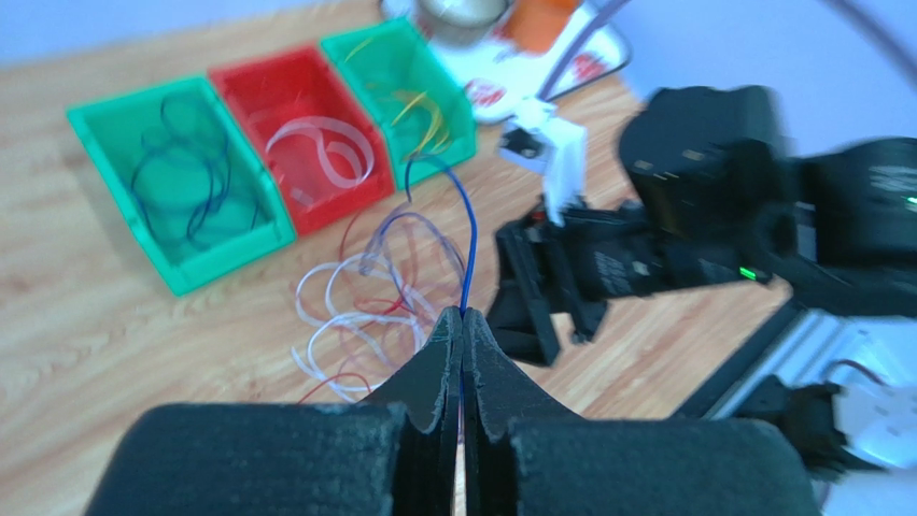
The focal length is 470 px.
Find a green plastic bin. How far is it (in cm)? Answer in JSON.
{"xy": [173, 156], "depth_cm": 49.0}
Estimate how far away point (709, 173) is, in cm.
19.9
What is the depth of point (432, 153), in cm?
53.7
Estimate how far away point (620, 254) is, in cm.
27.7
